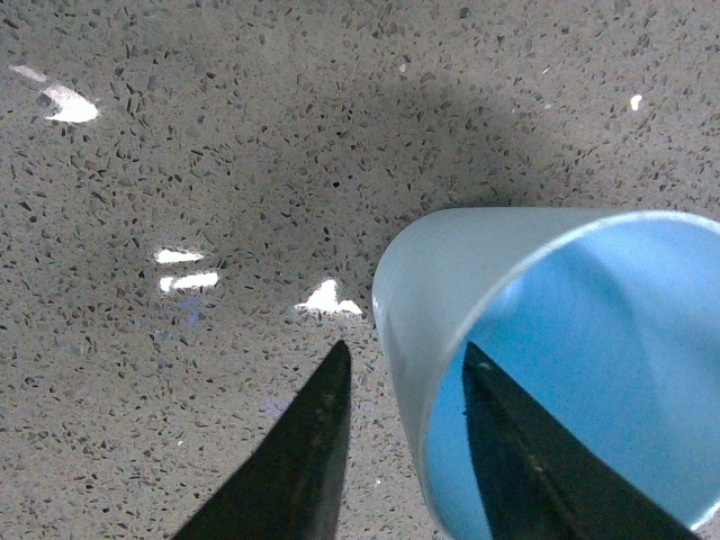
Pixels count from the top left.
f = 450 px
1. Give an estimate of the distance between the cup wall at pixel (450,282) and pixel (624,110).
approx. 12 cm
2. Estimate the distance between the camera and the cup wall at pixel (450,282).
approx. 9 cm
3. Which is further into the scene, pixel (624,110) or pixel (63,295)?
pixel (624,110)
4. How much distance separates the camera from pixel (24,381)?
approx. 14 cm
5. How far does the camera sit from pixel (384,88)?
approx. 14 cm
